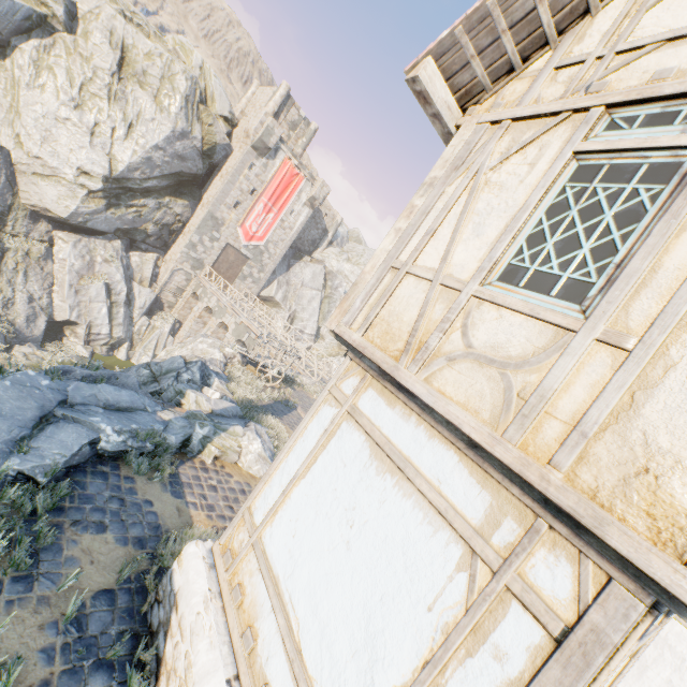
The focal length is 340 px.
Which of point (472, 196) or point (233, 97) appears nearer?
point (472, 196)

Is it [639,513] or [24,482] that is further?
[24,482]

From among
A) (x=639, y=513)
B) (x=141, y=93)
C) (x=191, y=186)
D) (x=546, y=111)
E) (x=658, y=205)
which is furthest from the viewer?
(x=191, y=186)

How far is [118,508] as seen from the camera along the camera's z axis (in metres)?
5.09

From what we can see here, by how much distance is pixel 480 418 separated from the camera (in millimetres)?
2471

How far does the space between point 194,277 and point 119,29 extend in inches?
686

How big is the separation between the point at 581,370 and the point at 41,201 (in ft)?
101

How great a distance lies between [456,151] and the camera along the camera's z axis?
158 inches

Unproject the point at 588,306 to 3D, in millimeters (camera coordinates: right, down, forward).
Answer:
(1642, -248, 2299)

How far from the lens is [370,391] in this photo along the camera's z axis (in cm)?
357

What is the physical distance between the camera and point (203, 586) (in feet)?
12.1

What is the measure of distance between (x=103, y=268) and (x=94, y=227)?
2946 millimetres

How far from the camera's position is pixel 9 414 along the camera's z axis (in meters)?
5.01

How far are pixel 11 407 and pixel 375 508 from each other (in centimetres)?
567

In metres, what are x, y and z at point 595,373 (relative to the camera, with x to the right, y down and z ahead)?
(1.55, 0.18, 2.11)

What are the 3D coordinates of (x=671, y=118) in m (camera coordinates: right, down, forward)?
(2.36, -1.61, 2.47)

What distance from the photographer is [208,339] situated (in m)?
13.3

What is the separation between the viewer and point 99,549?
4.40 m

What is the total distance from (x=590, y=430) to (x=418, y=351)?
4.71ft

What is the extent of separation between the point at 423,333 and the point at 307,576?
246cm

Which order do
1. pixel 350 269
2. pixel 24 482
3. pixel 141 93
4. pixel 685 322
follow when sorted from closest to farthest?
pixel 685 322
pixel 24 482
pixel 141 93
pixel 350 269

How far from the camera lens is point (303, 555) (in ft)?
10.7

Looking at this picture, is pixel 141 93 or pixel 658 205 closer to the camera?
pixel 658 205
